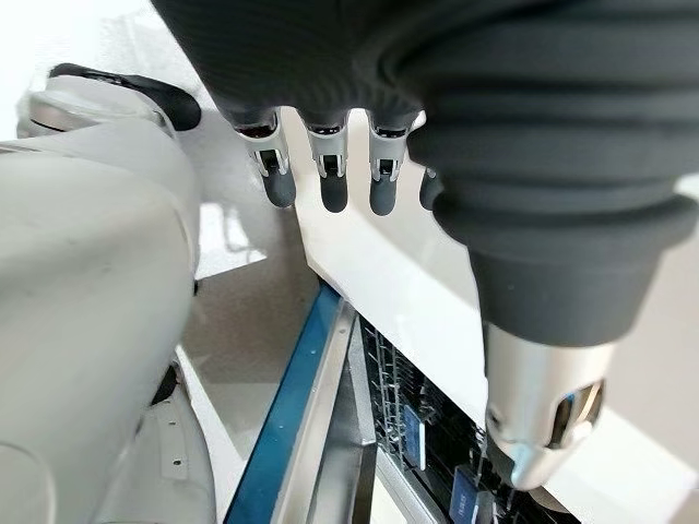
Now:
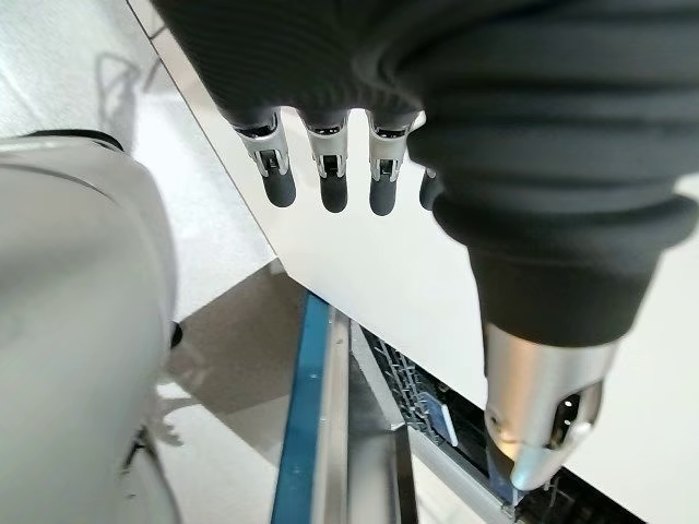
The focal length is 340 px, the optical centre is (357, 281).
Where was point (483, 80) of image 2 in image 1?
on the gripper
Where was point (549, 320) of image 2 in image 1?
on the gripper
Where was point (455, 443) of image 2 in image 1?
[423, 469]
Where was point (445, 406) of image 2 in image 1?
[422, 425]
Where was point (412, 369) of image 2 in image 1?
[399, 381]
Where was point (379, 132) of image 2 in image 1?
on the gripper
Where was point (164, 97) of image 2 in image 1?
hidden
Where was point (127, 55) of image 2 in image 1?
hidden
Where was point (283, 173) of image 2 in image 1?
on the gripper
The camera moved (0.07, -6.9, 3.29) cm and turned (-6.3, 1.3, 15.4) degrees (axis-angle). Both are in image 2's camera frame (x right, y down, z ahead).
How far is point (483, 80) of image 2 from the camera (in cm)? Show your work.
In image 1: it moves with the camera, so can't triangulate
Depth: about 4.7 cm
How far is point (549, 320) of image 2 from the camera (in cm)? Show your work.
In image 1: it moves with the camera, so can't triangulate
Depth: about 6.0 cm
